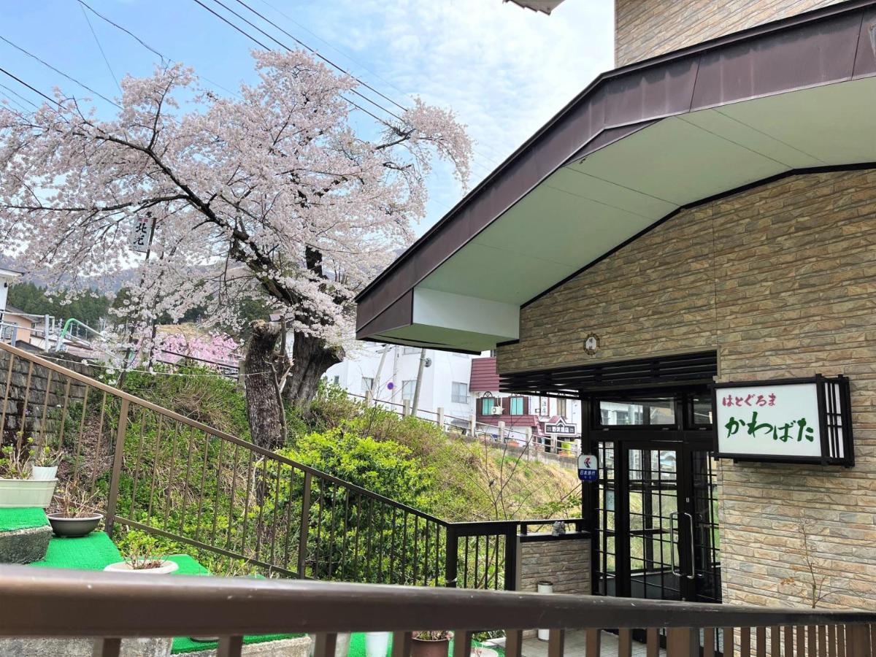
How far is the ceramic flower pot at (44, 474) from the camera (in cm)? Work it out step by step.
Edges: (31, 473), (56, 473)
Real size ≈ 17.8 cm
Size in pixels = 56 − 31 = 25 px
Focal length ≈ 610 px
Distance = focal length × real size / size in pixels = 610 × 17.8 / 25 = 434.3 cm
